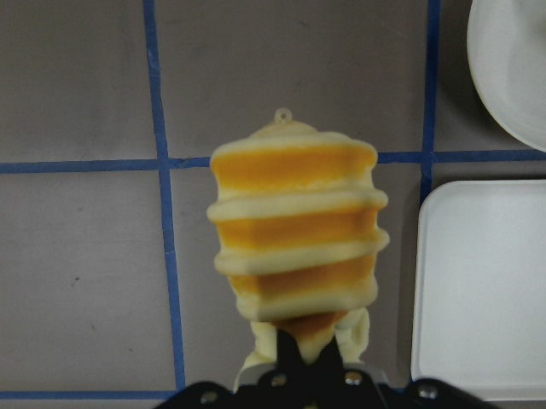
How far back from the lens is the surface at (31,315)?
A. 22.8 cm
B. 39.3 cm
B.

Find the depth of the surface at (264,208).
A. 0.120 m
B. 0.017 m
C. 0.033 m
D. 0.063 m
A.

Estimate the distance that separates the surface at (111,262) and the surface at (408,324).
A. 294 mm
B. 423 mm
A.

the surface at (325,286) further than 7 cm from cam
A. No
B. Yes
B.

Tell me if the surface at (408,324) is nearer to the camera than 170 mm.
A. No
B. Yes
A.

